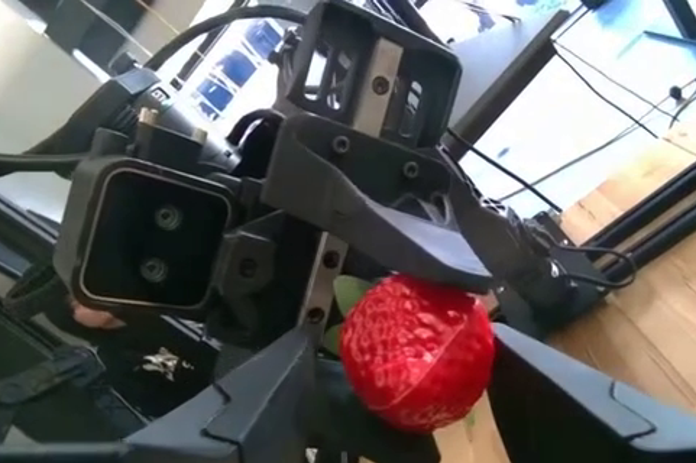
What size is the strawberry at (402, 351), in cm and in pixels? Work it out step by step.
True size ≈ 3.1 cm
Edges: (341, 335), (490, 376)
Size in pixels = √((490 − 341)² + (376 − 335)²) = 155 px
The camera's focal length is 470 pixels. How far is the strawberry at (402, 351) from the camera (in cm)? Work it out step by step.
Distance = focal length × true size / size in pixels = 470 × 3.1 / 155 = 9.4 cm
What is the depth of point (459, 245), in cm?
10.6
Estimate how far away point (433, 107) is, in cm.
17.5
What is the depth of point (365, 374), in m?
0.091
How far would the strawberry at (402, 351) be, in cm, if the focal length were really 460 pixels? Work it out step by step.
Distance = focal length × true size / size in pixels = 460 × 3.1 / 155 = 9.2 cm
